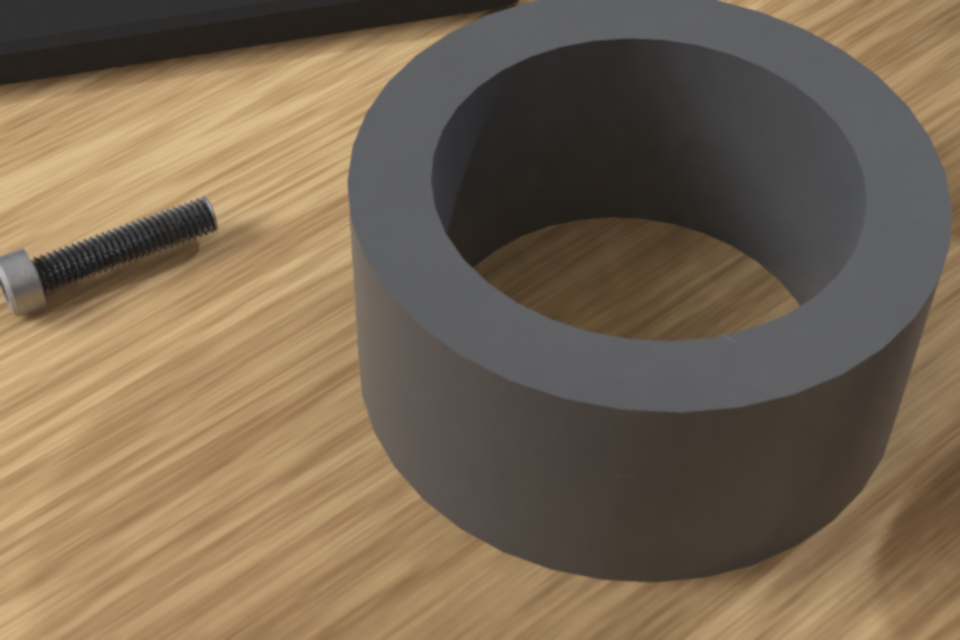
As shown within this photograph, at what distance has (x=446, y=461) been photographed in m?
0.297

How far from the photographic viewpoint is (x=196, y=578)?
30.0 centimetres

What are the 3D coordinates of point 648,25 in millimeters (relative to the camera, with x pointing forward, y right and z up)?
(328, 32, 56)

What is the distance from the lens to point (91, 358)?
33.4 centimetres

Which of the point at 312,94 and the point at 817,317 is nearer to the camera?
the point at 817,317

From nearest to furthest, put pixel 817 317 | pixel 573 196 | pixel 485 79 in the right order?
pixel 817 317, pixel 485 79, pixel 573 196

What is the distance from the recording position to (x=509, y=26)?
0.327 metres

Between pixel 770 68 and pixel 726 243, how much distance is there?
0.048 metres

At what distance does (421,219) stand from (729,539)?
3.00 inches

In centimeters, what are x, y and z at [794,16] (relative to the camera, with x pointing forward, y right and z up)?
(40.6, 7.5, 7.2)

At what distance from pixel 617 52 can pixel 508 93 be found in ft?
0.075

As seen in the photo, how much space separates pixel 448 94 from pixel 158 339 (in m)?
0.077

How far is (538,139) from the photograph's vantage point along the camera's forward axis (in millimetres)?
338

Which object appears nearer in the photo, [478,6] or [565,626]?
[565,626]

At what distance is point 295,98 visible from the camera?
15.15 inches

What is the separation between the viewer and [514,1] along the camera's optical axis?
0.405m

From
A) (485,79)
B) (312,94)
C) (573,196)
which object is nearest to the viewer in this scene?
(485,79)

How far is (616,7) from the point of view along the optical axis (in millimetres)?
331

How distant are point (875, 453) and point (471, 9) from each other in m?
0.154

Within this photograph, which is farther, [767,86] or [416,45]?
[416,45]

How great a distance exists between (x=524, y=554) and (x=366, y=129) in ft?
0.265

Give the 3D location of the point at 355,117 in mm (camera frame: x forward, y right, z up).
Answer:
(381, -28, 45)

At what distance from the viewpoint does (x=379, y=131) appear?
30.7cm
